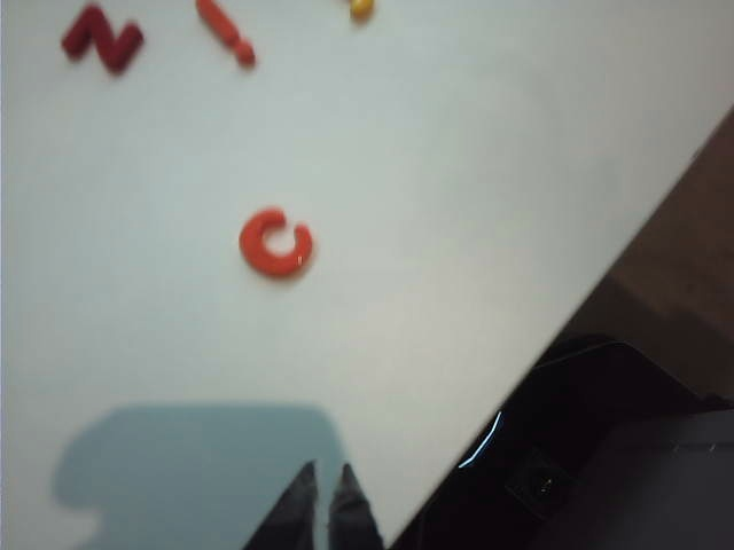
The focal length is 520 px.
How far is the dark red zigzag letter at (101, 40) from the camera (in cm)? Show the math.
True size ~ 2.4 cm
Endpoints: (71, 26), (134, 56)
Apparent size = sqrt((134 - 71)**2 + (56 - 26)**2) = 70 px
Distance = focal length * true size / apparent size = 520 * 2.4 / 70 = 17.8 cm
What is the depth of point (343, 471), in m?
0.158
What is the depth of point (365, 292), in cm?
17.5
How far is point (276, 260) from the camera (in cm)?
17.2
